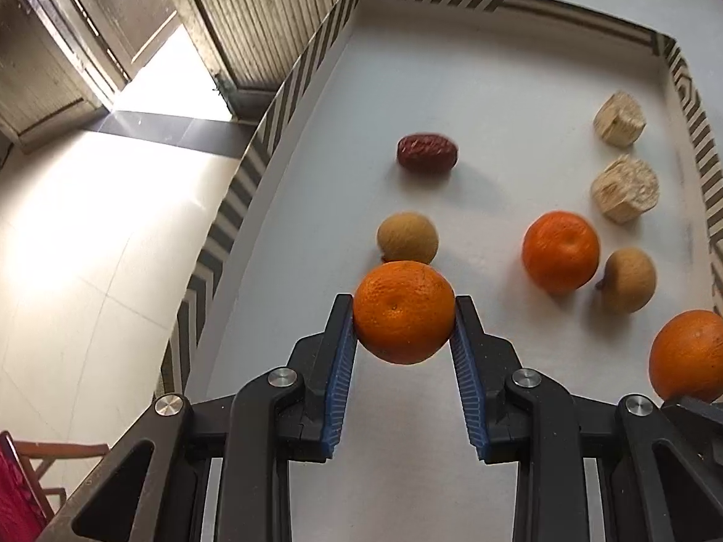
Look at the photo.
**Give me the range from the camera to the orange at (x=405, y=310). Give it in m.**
Roughly 0.103 m.

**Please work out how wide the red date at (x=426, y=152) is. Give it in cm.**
Around 2.0 cm across.

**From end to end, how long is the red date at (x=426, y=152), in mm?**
I'd say 29 mm.

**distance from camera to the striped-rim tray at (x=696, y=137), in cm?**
Its depth is about 16.5 cm.

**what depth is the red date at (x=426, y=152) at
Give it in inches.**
The depth is 6.8 in.

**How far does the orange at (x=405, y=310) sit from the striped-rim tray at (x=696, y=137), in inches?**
About 7.6 in.

